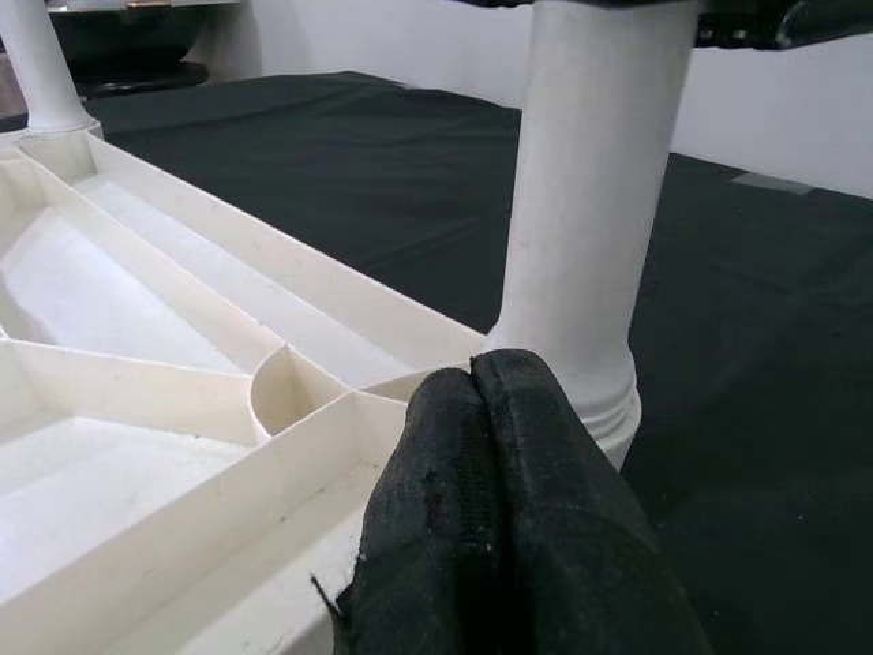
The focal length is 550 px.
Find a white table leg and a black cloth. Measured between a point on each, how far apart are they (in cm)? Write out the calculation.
White table leg: at (607, 67), depth: about 11.6 cm
Black cloth: at (750, 463), depth: about 19.2 cm
Difference across the image: about 12.5 cm
Depth difference = 19.2 - 11.6 = 7.6 cm
Total distance = sqrt(difference across the image^2 + depth difference^2) = sqrt(12.5^2 + 7.6^2) = 14.6 cm
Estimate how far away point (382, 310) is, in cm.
21.7
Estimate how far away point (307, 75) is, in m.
0.827
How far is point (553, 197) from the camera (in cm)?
13.3
